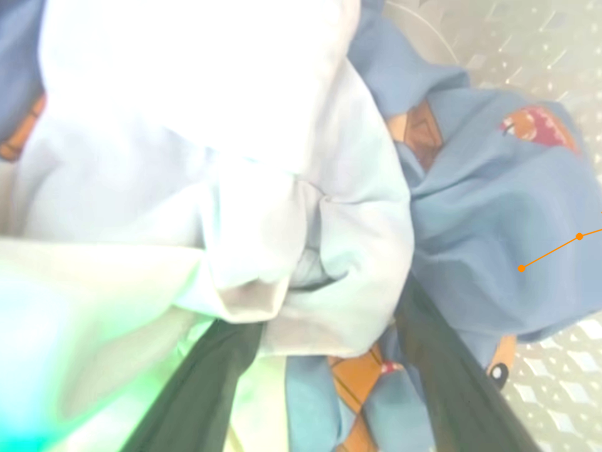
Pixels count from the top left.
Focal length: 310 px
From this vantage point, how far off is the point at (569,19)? 12.0 cm
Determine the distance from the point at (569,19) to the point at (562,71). 2.2 cm
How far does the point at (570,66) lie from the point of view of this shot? 12.7 cm
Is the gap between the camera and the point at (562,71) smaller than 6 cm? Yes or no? no
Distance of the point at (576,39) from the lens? 12.2 cm
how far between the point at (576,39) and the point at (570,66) 1.2 cm
